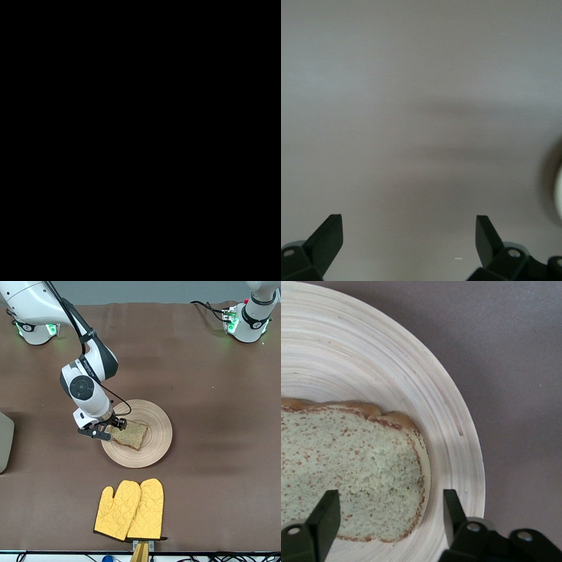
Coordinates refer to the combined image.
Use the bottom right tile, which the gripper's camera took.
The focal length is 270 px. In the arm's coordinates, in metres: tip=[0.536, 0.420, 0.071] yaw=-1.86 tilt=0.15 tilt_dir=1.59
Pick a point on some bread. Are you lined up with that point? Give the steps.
Bread: pixel (330, 457)
Going straight down, the gripper lands at: (399, 477)
Offset right in the image ≈ -0.054 m
Offset up in the image ≈ 0.012 m
Image right, in the arm's axes = (cos(yaw), sin(yaw)) = (cos(-1.86), sin(-1.86)) = (-0.285, -0.958)
Image up, in the arm's axes = (-sin(yaw), cos(yaw)) = (0.958, -0.285)
Move = offset right × image right + offset up × image up = -0.054 × (-0.285, -0.958) + 0.012 × (0.958, -0.285) = (0.027, 0.048) m
Goal = tip + move = (0.536, 0.420) + (0.027, 0.048) = (0.563, 0.468) m
Length of the move = √(0.027² + 0.048²) = 0.055 m
Lined up (within 0.02 m)? 0.055 ≥ 0.02, so no
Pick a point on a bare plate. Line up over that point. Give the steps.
Bare plate: pixel (323, 339)
Going straight down, the gripper lands at: (399, 477)
Offset right in the image ≈ -0.056 m
Offset up in the image ≈ 0.100 m
Image right, in the arm's axes = (cos(yaw), sin(yaw)) = (cos(-1.86), sin(-1.86)) = (-0.285, -0.958)
Image up, in the arm's axes = (-sin(yaw), cos(yaw)) = (0.958, -0.285)
Move = offset right × image right + offset up × image up = -0.056 × (-0.285, -0.958) + 0.100 × (0.958, -0.285) = (0.112, 0.025) m
Goal = tip + move = (0.536, 0.420) + (0.112, 0.025) = (0.648, 0.445) m
Length of the move = √(0.112² + 0.025²) = 0.115 m
Lined up already (within 0.02 m)? 0.115 ≥ 0.02, so no
